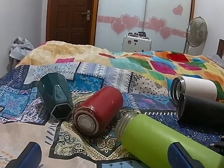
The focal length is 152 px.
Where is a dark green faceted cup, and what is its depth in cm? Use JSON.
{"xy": [54, 94], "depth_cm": 28.1}
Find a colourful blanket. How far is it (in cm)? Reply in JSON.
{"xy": [154, 62], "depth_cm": 88.1}
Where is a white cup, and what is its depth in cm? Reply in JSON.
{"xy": [196, 87], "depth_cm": 35.2}
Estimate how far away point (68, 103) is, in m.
0.28
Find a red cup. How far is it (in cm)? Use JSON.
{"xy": [98, 111], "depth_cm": 23.7}
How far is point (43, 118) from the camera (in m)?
0.29
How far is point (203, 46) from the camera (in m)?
1.71
